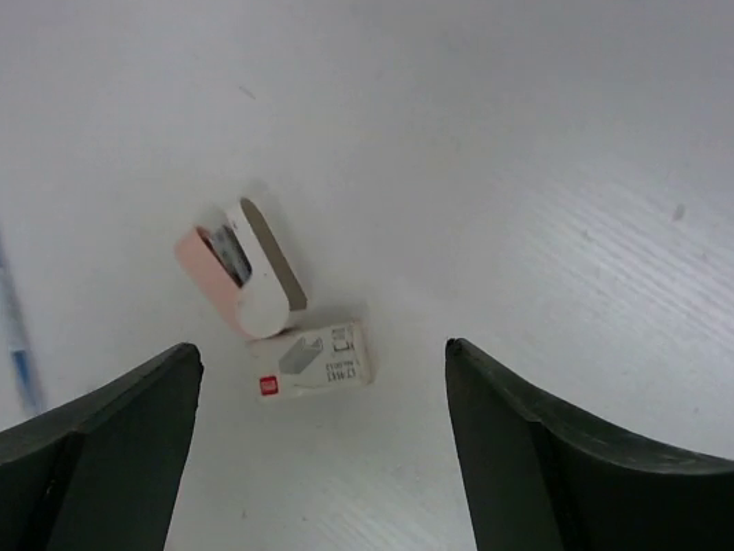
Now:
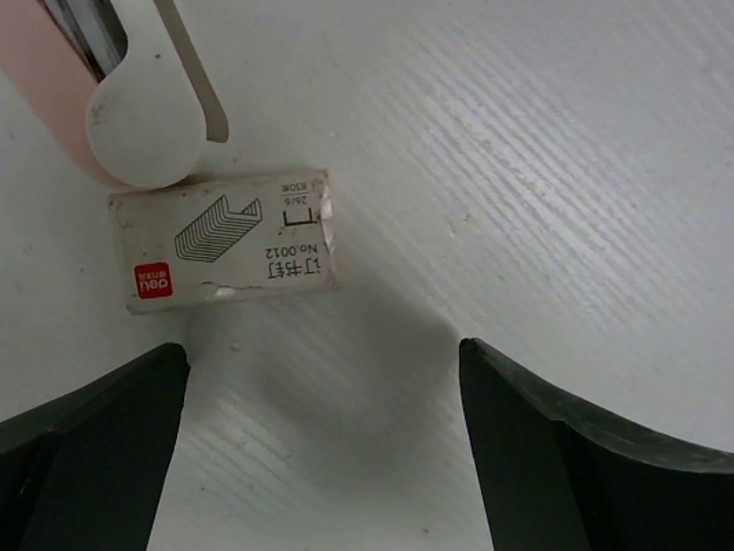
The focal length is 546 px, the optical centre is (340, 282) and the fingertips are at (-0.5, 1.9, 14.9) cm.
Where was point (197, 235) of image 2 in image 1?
[289, 359]
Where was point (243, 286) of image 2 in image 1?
[315, 386]
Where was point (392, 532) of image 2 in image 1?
out of view
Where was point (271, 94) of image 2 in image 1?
[327, 281]
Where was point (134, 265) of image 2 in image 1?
[259, 378]
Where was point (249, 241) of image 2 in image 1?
[317, 361]
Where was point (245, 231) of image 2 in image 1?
[314, 356]
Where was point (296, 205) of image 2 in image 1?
[339, 340]
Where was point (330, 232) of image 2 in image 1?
[359, 353]
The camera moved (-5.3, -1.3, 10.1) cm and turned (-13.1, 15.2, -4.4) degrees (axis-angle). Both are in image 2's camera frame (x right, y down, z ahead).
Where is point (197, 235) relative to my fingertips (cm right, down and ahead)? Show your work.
Match in image 1: (289, 359)
Lens distortion: small
Without the rotation = (289, 359) rotated by (13.1, -15.2, 4.4) degrees = (134, 224)
Shift in x = 134 - 197 = -63 px
Pixels from centre = 134 - 340 = -206 px
Depth = (focal length * move right - pixels from centre * move ahead) / shift = (546 * (-5.3) - (-206) * 10.1) / (-63) = (-2893.8 - (-2080.6)) / (-63) = -813.2 / (-63) = 12.9 cm
Right of the camera = (x - centre x) * depth / focal length = (197 - 340) * 12.9 / 546 = -3.4 cm
Down from the camera = (y - centre y) * depth / focal length = (235 - 282) * 12.9 / 546 = -1.1 cm
From the fingertips = (right, down, depth) - fingertips = (-3.4, -1.1, 12.9) - (-0.5, 1.9, 14.9) = (-2.9, -3.0, -2.0) cm
Would closing now pinch that exact spot? no
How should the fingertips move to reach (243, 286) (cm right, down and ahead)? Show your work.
Match in image 1: (315, 386)
Lens distortion: small
Without the rotation = (315, 386) rotated by (13.1, -15.2, 4.4) degrees = (162, 253)
Shift in x = 162 - 243 = -81 px
Pixels from centre = 162 - 340 = -178 px
Depth = (focal length * move right - pixels from centre * move ahead) / shift = (546 * (-5.3) - (-178) * 10.1) / (-81) = (-2893.8 - (-1797.8)) / (-81) = -1096 / (-81) = 13.5 cm
Right of the camera = (x - centre x) * depth / focal length = (243 - 340) * 13.5 / 546 = -2.4 cm
Down from the camera = (y - centre y) * depth / focal length = (286 - 282) * 13.5 / 546 = 0.1 cm
From the fingertips = (right, down, depth) - fingertips = (-2.4, 0.1, 13.5) - (-0.5, 1.9, 14.9) = (-1.9, -1.8, -1.4) cm
Would closing now pinch that exact spot? no
